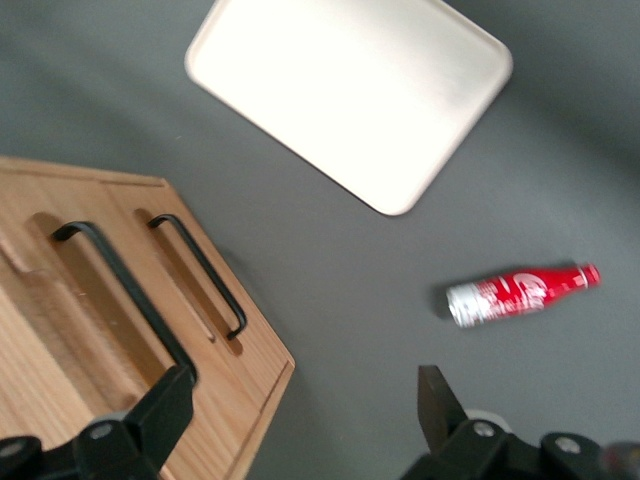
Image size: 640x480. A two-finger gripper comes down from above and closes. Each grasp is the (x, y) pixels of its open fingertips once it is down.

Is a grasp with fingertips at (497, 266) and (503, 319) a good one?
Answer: Yes

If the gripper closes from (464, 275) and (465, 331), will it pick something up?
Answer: No

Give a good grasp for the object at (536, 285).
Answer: [[512, 263], [525, 314]]

